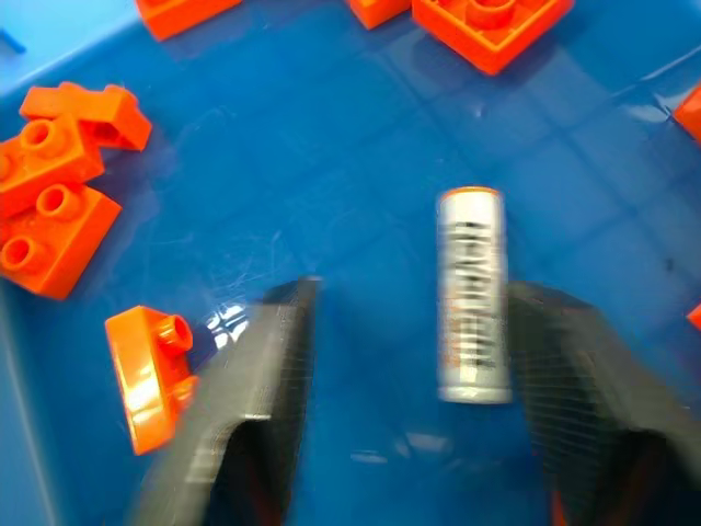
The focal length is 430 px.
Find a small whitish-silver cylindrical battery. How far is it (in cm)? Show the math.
Location: (473, 366)
Endpoints: (467, 187), (475, 402)
Apparent size = √((475 - 467)² + (402 - 187)²) = 215 px
Physical size ≈ 5.1 cm
Depth = focal length · physical size / apparent size = 430 · 5.1 / 215 = 10.2 cm
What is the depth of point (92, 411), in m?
0.11
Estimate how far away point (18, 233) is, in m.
0.11
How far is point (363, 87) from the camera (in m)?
0.13
